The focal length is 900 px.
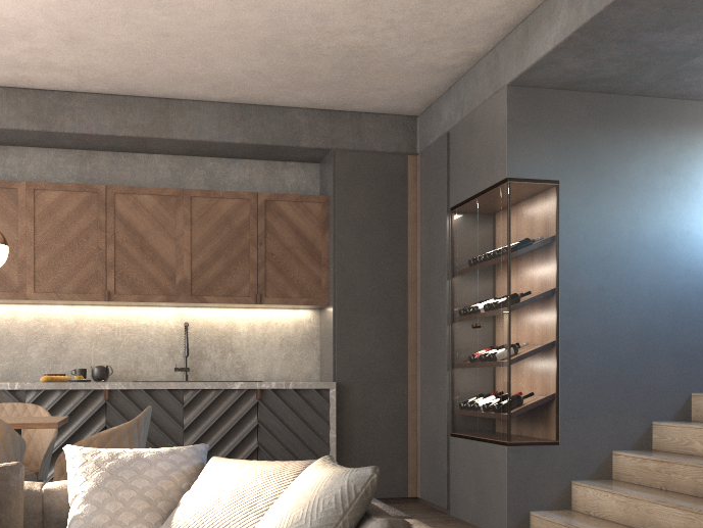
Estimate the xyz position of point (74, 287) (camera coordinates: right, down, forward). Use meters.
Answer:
(-2.04, 0.18, 6.69)

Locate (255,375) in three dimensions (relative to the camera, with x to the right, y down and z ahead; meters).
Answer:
(-0.78, 0.90, 7.27)

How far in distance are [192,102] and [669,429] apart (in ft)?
13.5

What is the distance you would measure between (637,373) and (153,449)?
11.5 feet

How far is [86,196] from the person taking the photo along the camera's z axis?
6.79 metres

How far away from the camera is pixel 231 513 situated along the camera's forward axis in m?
2.79

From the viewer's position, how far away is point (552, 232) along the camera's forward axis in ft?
18.4

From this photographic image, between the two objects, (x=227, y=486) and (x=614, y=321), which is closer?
(x=227, y=486)

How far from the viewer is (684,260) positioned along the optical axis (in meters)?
5.82

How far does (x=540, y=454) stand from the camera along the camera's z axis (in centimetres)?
542

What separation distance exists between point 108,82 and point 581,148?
3274mm

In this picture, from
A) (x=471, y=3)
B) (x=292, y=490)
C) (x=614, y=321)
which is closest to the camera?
(x=292, y=490)

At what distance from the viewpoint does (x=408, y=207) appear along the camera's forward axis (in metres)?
7.22

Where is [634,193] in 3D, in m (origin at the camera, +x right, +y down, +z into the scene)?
(1.78, -0.44, 5.79)

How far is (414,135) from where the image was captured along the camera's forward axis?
732cm

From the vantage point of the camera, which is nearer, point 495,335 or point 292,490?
point 292,490

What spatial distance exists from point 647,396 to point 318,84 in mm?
3110

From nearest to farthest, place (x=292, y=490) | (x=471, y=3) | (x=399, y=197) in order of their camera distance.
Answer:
1. (x=292, y=490)
2. (x=471, y=3)
3. (x=399, y=197)

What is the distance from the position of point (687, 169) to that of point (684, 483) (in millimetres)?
2120

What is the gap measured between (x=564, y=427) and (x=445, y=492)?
4.03 ft

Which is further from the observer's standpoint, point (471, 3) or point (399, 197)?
point (399, 197)

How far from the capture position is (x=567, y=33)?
16.1ft

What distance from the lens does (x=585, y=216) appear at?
569 cm
